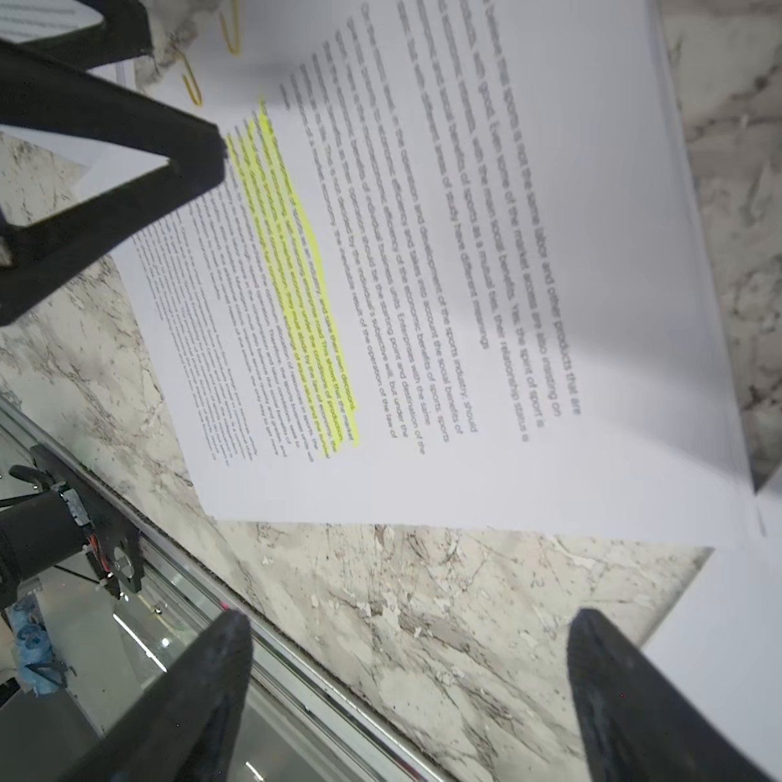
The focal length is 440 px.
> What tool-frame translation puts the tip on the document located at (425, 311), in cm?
0.9 cm right; 4.0 cm up; 9.4 cm forward.
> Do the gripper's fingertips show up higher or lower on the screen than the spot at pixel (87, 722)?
Higher.
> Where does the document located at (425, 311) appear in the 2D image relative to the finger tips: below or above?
Above.
